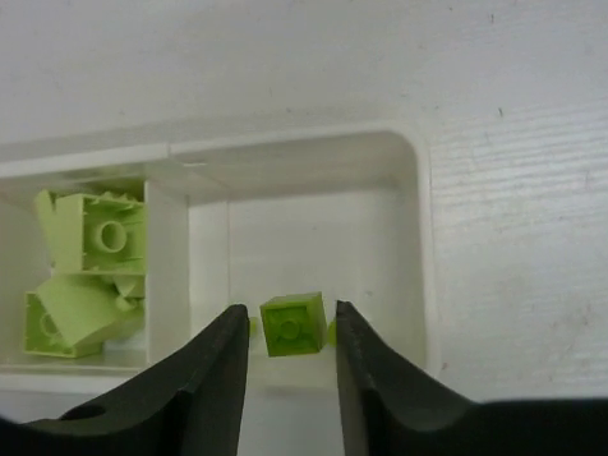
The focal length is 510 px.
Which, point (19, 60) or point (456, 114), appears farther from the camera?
point (19, 60)

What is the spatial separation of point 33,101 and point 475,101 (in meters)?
0.245

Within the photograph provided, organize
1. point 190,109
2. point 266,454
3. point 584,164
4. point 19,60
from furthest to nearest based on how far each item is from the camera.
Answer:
point 19,60 > point 190,109 > point 266,454 > point 584,164

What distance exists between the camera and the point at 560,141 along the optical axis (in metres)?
0.218

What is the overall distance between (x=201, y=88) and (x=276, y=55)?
0.143 ft

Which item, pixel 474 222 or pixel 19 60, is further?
pixel 19 60

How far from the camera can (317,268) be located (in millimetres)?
241

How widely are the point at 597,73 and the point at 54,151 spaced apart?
0.279 meters

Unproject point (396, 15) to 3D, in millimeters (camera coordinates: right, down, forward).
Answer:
(44, -101, 243)

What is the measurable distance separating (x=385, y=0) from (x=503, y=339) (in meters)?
0.167

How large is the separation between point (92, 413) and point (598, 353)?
0.676 feet

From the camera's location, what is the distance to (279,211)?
248 millimetres

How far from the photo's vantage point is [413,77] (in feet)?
0.782

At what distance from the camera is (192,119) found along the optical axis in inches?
10.53

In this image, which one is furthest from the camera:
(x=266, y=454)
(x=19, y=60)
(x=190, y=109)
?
(x=19, y=60)

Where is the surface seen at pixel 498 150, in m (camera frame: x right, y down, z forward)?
(0.087, -0.035, 0.225)

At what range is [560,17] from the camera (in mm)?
223

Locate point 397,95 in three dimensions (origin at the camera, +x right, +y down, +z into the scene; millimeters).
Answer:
(44, -62, 240)

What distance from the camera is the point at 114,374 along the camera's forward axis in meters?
0.205

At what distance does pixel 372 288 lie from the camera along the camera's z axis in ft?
0.764

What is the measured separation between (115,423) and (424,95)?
0.684 feet

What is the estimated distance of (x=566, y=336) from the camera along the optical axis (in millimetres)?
210

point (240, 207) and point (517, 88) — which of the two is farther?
point (240, 207)
